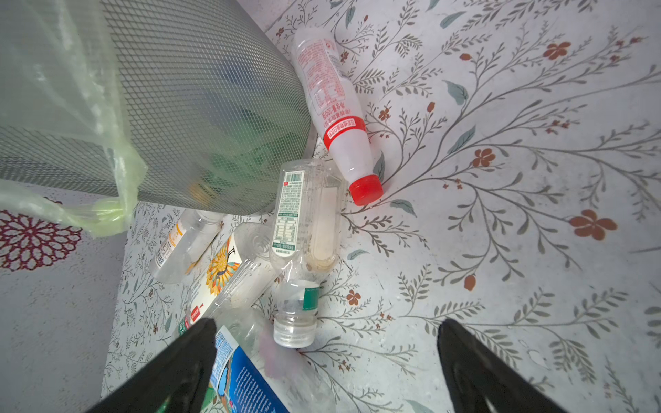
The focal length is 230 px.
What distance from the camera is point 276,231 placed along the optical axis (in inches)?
8.73

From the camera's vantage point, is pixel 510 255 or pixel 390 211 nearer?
pixel 510 255

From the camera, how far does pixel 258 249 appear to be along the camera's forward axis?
25.0 centimetres

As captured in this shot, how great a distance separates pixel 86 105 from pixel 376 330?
251 millimetres

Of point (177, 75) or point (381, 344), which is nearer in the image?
point (177, 75)

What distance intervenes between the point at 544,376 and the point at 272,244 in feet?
0.700

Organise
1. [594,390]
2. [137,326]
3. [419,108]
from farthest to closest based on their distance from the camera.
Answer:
[137,326], [419,108], [594,390]

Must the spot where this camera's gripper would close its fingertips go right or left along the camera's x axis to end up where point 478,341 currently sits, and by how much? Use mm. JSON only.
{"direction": "right", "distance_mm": 52}

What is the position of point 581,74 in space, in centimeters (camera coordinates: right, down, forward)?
(18.2, -8.5, 16.6)

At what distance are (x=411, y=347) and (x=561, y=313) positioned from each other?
0.332 ft

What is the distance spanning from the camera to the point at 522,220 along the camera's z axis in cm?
16.7

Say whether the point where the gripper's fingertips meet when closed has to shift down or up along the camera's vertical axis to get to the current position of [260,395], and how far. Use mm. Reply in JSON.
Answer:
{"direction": "down", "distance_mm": 94}

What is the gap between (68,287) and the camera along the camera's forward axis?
56.6 centimetres

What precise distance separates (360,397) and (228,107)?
266 millimetres

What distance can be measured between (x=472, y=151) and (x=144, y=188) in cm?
28.3

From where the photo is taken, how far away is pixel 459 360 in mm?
80

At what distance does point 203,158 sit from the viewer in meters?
0.210

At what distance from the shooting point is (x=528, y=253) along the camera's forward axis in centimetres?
16.1

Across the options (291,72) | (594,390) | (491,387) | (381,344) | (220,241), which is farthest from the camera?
(220,241)

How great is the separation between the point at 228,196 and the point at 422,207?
0.204 meters

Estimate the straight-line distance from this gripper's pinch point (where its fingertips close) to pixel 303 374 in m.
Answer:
0.182

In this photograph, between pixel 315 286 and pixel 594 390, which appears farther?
pixel 315 286

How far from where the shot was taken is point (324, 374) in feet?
0.738

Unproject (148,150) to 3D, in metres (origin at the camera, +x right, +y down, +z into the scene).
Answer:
(-0.136, -0.036, 0.175)

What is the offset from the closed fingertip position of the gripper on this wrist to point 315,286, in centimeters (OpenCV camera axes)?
(-1.1, 2.5, 12.5)

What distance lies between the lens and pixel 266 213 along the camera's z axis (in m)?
0.329

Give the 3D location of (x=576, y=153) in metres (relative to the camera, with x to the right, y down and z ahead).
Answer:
(0.171, -0.030, 0.158)
